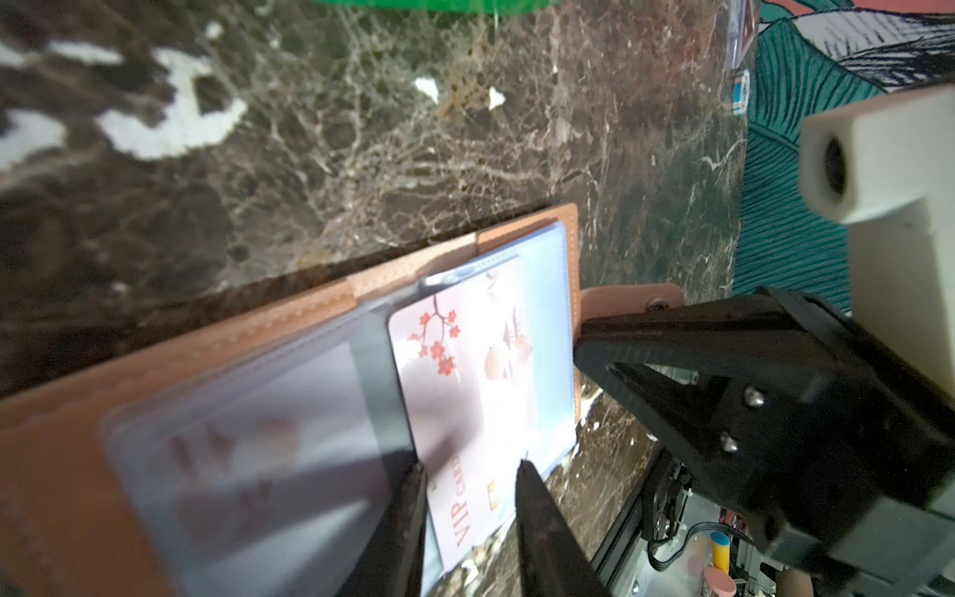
Moving straight along its axis, the tool tip reaches the level of the whitish credit card at pixel 465,362 after 2 centimetres.
As shown by the wrist cam, the gripper reaches the whitish credit card at pixel 465,362 in aim by moving up.
